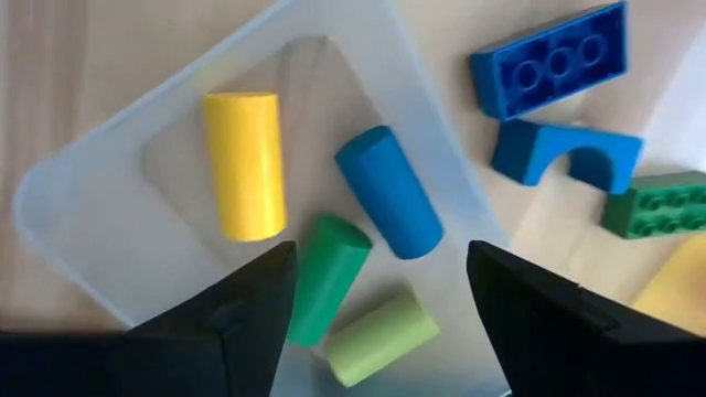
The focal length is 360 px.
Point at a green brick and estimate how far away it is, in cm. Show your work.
Position in the image: (660, 207)
Endpoints: (650, 177), (657, 235)
Size in pixels = √((657 - 650)² + (235 - 177)²) = 58 px
Physical size ≈ 3.4 cm
Distance from the camera = focal length × physical size / size in pixels = 360 × 3.4 / 58 = 21.1 cm
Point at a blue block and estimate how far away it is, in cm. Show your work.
Position in the image: (559, 58)
Endpoints: (541, 26), (568, 95)
Size in pixels = √((568 - 541)² + (95 - 26)²) = 74 px
Physical size ≈ 3.4 cm
Distance from the camera = focal length × physical size / size in pixels = 360 × 3.4 / 74 = 16.5 cm
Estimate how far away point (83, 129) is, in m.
0.157
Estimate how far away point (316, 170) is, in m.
0.179
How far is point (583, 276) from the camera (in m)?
0.238
